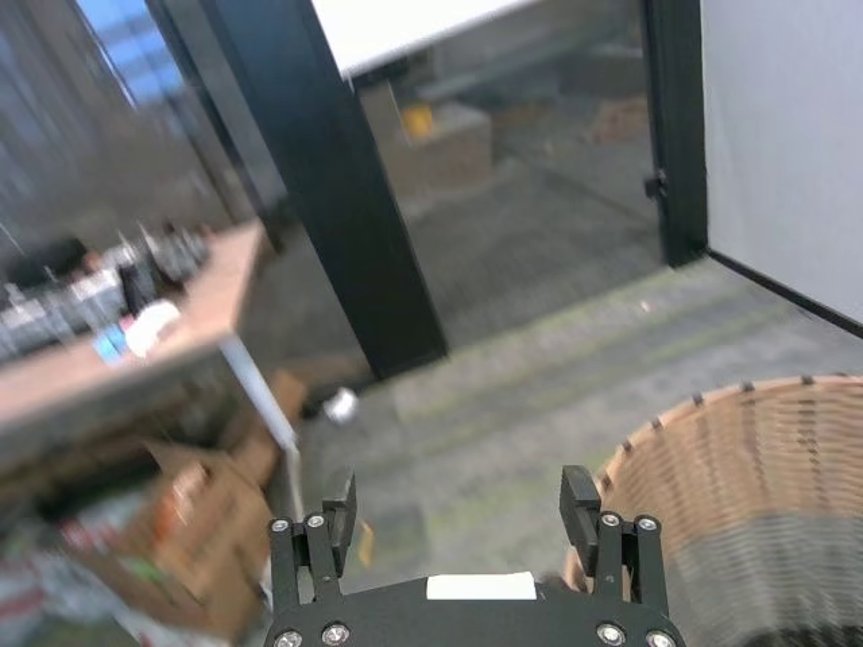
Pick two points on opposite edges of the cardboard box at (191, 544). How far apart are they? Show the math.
True size ~ 42.5 cm
Endpoints: (140, 609), (246, 475)
Size in the image = sqrt((246 - 140)**2 + (609 - 475)**2) = 171 px
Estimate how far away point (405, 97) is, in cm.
152.1
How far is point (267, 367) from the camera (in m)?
1.843
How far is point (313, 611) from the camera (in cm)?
10.9
